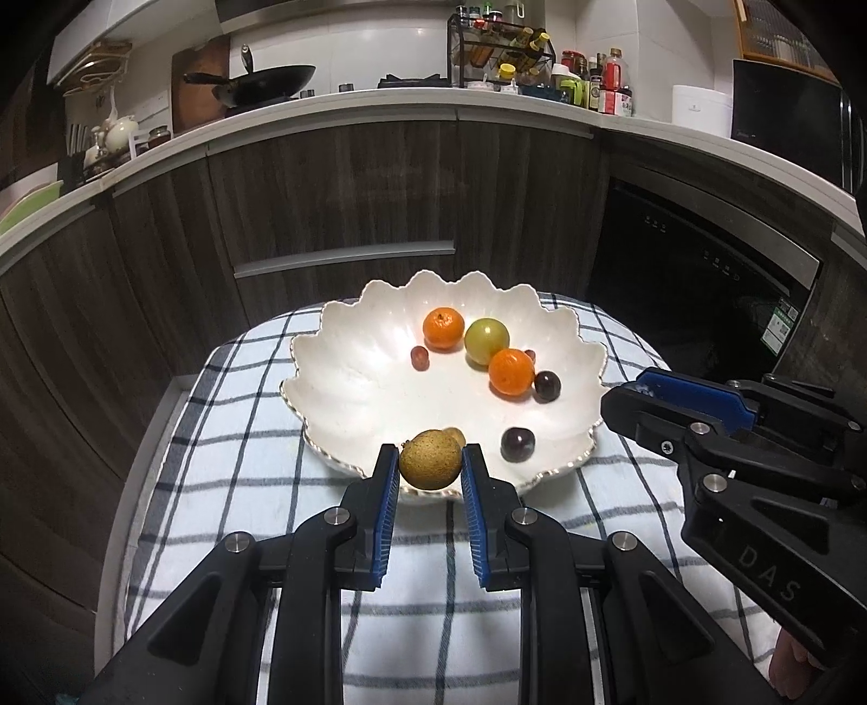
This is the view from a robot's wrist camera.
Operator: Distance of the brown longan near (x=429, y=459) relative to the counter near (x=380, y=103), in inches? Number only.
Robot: 28.7
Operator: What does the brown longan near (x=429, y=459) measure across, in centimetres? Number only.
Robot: 2.2
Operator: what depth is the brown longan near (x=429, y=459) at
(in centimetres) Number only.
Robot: 11.1
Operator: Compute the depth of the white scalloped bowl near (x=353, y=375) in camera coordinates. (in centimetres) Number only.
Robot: 33.2
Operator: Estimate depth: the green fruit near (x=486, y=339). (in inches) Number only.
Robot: 12.9
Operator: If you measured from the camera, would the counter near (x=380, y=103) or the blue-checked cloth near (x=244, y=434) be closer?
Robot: blue-checked cloth
